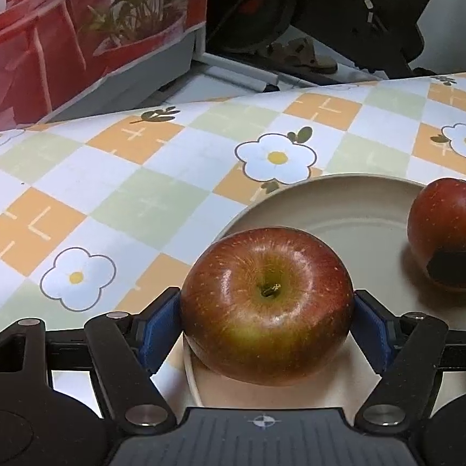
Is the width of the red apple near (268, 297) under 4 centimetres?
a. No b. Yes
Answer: a
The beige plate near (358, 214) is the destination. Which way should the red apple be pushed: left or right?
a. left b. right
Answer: b
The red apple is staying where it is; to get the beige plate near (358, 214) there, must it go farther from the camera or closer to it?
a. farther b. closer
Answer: b
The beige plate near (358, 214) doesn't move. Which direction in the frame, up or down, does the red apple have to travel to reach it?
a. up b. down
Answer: a
